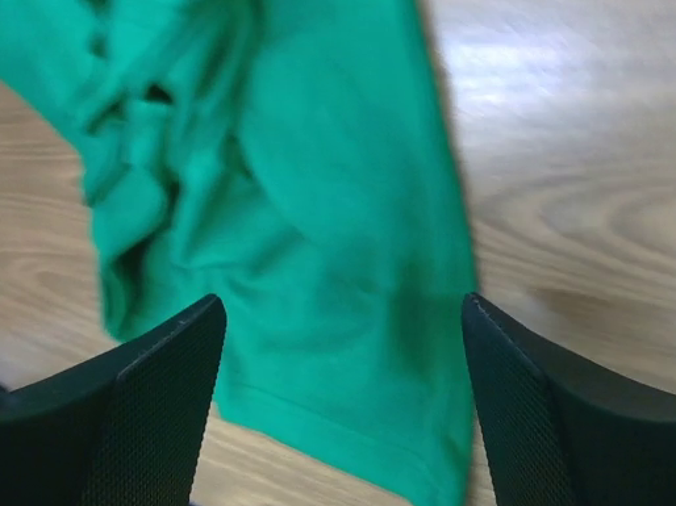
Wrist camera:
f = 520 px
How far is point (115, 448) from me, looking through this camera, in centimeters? Somewhere near 8.8 centimeters.
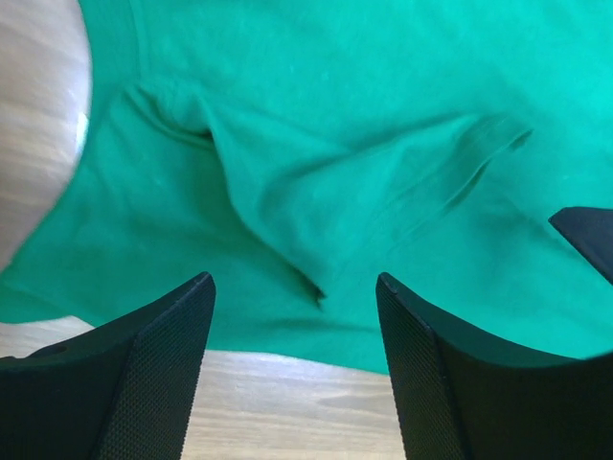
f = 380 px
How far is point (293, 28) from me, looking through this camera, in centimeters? Somewhere near 20.0 centimeters.
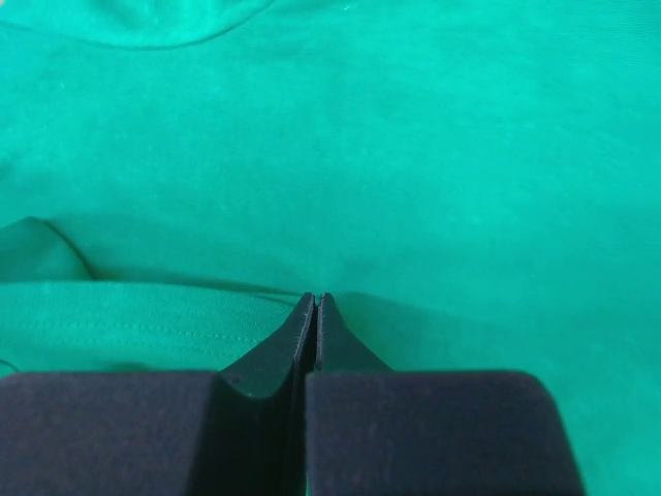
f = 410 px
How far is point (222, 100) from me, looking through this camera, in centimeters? Somewhere near 17.9 centimeters.
